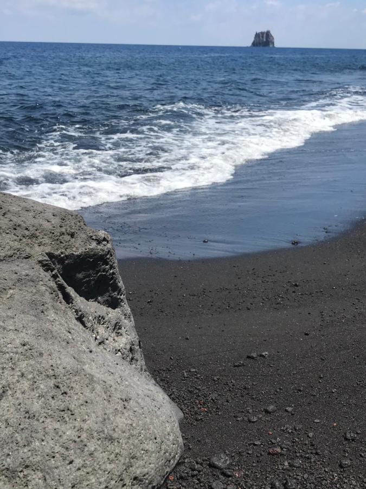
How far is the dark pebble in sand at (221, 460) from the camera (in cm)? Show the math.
Opposite edges: (209, 461), (230, 461)
Real size ≈ 14.1 cm
Size in pixels = 230 - 209 = 21 px
Focal length ≈ 500 px
Distance from the camera = focal length × real size / size in pixels = 500 × 14.1 / 21 = 335.7 cm
